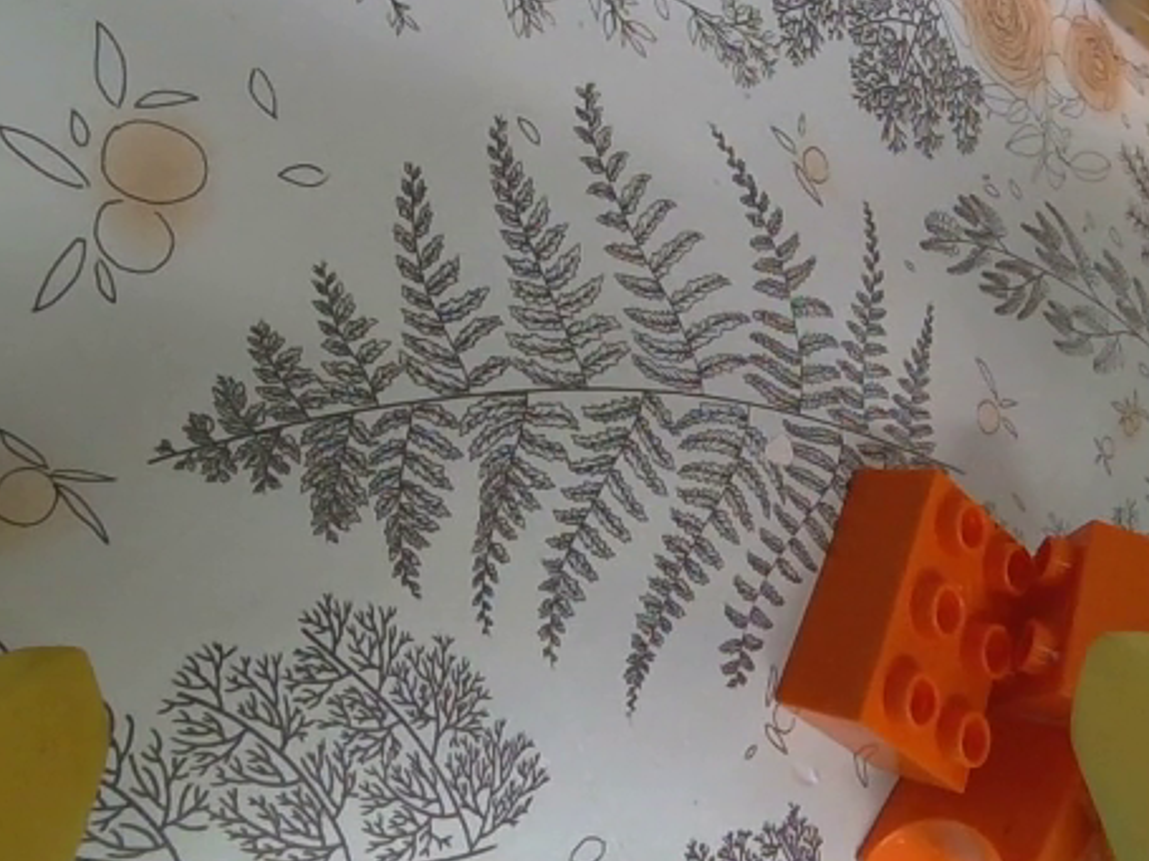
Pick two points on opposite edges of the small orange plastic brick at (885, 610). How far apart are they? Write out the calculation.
Real size ≈ 3.7 cm
Opposite edges: (817, 586), (1012, 655)
Size in the image = sqrt((1012 - 817)^2 + (655 - 586)^2) = 207 px
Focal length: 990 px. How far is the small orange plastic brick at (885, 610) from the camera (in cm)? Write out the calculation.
Depth = focal length * real size / size in the image = 990 * 3.7 / 207 = 17.7 cm
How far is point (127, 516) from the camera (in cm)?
11.8
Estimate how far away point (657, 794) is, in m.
0.16
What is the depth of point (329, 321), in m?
0.14
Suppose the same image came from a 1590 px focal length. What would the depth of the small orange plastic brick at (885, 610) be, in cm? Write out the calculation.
Depth = focal length * real size / size in the image = 1590 * 3.7 / 207 = 28.4 cm
